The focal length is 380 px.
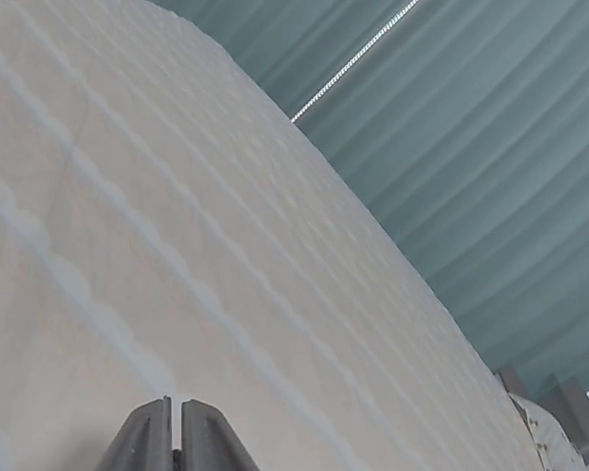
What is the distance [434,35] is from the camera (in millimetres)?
1219

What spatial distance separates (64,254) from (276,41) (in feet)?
4.455

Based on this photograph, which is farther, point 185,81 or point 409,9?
point 409,9

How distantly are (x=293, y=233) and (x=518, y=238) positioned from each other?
1.261 metres

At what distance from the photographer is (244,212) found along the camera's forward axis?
366 mm

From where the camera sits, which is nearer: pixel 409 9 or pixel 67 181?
pixel 67 181

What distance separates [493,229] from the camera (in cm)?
139.4

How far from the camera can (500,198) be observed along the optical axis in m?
1.356

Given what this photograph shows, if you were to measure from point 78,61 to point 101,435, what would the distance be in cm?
31.4

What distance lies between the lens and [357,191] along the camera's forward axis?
1.434m

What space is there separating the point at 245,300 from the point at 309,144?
2.548 ft

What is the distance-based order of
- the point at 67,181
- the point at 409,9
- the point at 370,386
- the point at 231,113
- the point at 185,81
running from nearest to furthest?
the point at 67,181
the point at 370,386
the point at 185,81
the point at 231,113
the point at 409,9

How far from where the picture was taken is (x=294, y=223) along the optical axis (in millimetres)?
464

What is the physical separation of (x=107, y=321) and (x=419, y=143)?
1.342 m

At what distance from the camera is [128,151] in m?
0.263

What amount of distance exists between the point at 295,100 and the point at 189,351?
4.264ft

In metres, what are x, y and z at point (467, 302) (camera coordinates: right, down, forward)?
(0.674, 0.257, 1.498)

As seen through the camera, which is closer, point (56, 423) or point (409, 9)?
point (56, 423)

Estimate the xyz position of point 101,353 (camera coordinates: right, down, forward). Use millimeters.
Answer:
(-78, 52, 144)

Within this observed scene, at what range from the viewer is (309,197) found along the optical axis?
615 millimetres

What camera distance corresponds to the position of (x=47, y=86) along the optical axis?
227 millimetres

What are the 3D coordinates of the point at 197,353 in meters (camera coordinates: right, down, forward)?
(-0.049, 0.063, 0.195)

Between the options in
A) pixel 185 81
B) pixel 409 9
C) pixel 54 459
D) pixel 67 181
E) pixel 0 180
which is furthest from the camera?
pixel 409 9
